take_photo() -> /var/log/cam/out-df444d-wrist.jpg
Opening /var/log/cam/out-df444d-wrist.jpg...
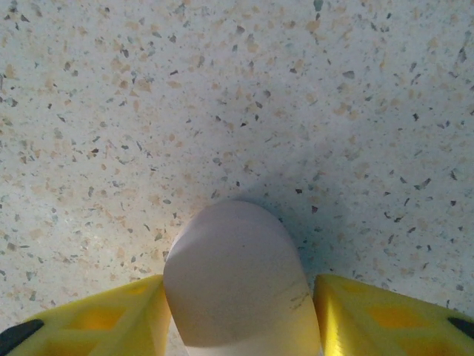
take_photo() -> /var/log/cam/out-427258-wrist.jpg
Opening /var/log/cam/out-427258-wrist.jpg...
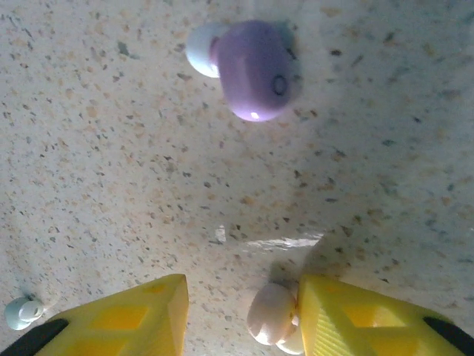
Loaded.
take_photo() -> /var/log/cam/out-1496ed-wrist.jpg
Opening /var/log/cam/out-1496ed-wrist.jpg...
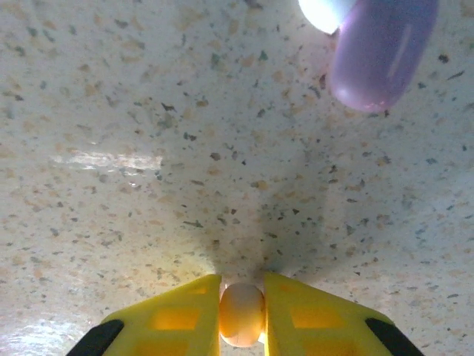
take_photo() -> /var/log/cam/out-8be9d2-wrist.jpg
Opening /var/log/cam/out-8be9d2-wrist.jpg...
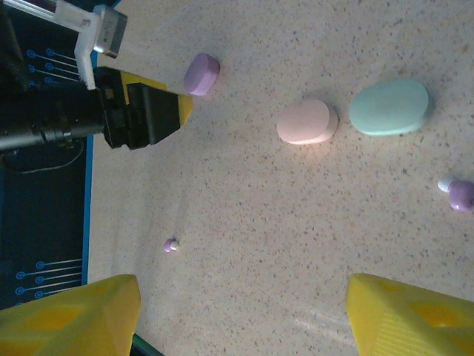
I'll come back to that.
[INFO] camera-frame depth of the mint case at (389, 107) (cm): 22.4
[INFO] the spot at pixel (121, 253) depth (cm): 59.3
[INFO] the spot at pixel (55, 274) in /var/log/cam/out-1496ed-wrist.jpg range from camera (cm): 9.5
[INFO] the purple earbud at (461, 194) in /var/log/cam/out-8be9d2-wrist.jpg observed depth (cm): 20.0
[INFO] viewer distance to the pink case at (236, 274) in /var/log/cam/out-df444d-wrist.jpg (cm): 8.2
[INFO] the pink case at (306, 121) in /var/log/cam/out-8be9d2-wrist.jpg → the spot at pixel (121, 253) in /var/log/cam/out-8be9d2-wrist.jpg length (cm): 48.5
